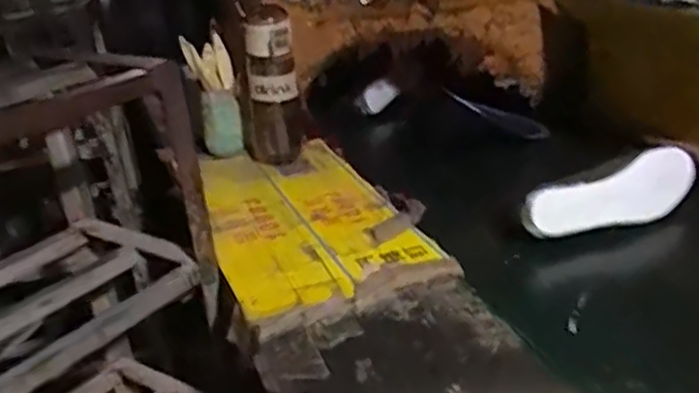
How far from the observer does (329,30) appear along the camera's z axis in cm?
103.8

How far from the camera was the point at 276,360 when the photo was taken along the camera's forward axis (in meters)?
0.597

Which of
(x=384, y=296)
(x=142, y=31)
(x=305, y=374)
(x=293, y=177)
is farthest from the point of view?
(x=142, y=31)

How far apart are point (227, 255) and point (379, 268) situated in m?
0.173

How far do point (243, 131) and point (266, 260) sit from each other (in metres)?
0.348

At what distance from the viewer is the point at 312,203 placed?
895 millimetres

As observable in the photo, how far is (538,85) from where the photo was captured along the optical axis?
1.208m

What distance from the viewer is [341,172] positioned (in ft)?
3.210

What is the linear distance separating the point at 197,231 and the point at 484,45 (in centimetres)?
63.1

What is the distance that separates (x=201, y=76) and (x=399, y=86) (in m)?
0.462

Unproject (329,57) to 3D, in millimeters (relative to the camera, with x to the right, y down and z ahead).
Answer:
(-31, -216, 1069)

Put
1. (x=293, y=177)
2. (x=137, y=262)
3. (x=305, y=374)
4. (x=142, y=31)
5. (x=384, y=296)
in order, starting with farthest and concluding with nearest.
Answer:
1. (x=142, y=31)
2. (x=293, y=177)
3. (x=137, y=262)
4. (x=384, y=296)
5. (x=305, y=374)

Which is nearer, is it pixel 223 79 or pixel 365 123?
pixel 223 79

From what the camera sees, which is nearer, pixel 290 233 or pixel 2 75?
pixel 2 75

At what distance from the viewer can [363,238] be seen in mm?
797

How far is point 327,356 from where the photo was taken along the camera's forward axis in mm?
606

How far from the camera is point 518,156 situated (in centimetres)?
100.6

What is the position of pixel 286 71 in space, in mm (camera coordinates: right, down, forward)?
(-89, -176, 966)

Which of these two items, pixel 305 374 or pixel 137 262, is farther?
pixel 137 262

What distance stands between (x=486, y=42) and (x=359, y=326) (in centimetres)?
64.9

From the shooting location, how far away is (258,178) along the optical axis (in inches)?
38.14

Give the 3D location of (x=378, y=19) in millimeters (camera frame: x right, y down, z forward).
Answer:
(44, -270, 1048)

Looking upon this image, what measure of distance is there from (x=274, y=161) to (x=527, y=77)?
471mm
